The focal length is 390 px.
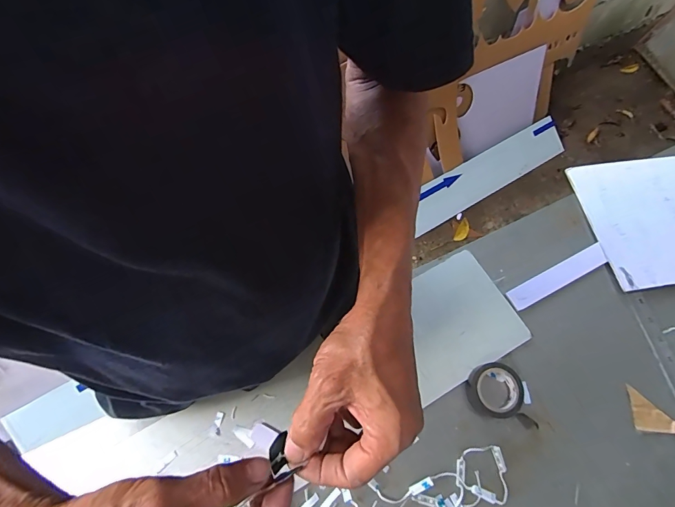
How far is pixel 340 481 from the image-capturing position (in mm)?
242

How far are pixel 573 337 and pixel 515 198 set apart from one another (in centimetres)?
107.8

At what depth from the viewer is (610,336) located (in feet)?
1.553

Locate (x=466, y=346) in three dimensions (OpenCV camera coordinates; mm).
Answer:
(162, 116, 477)

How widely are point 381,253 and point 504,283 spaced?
0.302m

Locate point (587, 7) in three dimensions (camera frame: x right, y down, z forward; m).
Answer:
(0.870, -0.852, 1.304)

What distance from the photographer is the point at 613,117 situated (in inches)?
62.74

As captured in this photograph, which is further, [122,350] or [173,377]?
[173,377]

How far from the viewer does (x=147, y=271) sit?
0.237m

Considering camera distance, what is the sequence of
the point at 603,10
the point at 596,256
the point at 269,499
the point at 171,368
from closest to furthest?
the point at 269,499, the point at 171,368, the point at 596,256, the point at 603,10

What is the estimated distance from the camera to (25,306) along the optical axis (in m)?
0.229

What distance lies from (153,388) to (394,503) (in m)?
0.275

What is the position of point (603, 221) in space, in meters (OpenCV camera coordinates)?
(0.384, -0.046, 0.539)

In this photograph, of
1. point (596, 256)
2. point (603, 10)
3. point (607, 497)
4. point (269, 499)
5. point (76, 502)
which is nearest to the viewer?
point (76, 502)

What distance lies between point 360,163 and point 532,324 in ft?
1.052

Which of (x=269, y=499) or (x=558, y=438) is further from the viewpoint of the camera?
(x=558, y=438)

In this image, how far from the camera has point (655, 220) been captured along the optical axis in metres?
0.541

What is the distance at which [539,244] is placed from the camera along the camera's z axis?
0.526 metres

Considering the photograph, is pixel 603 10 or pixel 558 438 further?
pixel 603 10

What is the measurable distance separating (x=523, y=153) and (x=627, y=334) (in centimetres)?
116.9

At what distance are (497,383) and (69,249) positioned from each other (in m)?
0.443

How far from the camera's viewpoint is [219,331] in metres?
0.287

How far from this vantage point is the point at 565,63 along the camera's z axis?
56.43 inches
